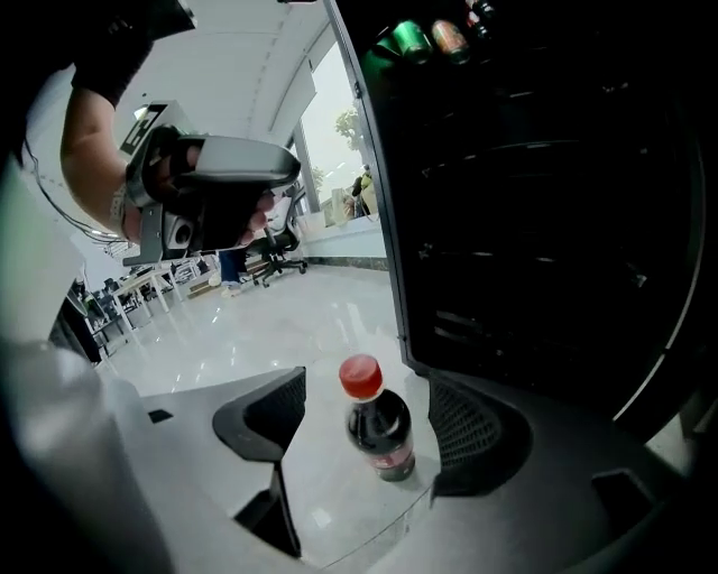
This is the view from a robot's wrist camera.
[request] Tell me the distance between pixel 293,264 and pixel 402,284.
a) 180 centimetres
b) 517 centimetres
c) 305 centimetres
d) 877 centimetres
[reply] a
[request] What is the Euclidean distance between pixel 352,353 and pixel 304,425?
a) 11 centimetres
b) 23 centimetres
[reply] b
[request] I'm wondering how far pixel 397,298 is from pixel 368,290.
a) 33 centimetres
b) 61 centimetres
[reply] b
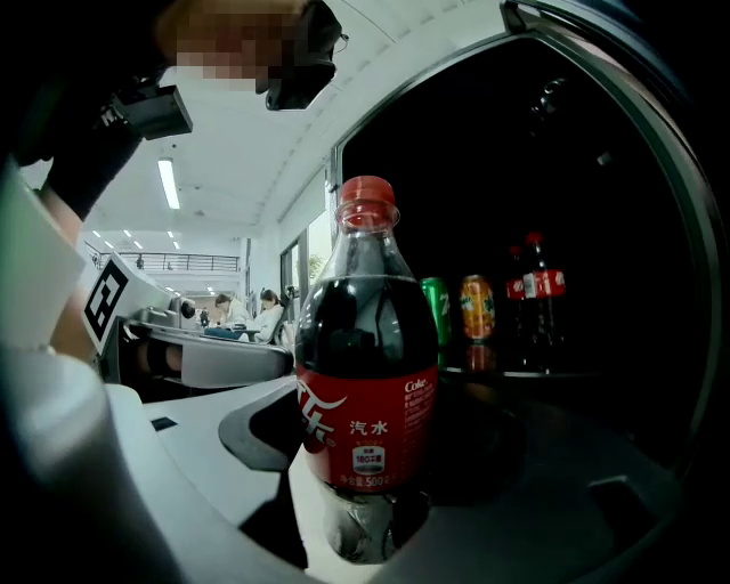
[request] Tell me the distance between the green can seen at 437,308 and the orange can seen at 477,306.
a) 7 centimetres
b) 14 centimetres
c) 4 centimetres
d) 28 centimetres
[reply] a
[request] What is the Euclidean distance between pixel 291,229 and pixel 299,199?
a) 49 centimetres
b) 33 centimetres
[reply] a
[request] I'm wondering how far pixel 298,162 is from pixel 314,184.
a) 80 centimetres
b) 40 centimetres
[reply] b
